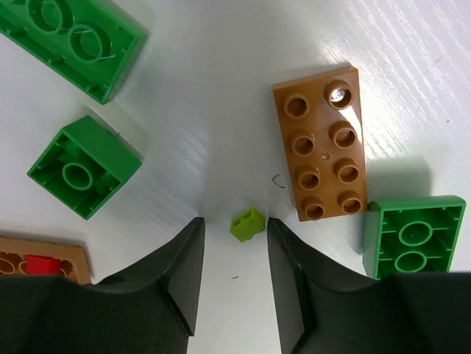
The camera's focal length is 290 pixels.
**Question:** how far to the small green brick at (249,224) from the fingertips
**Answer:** 0.3 inches

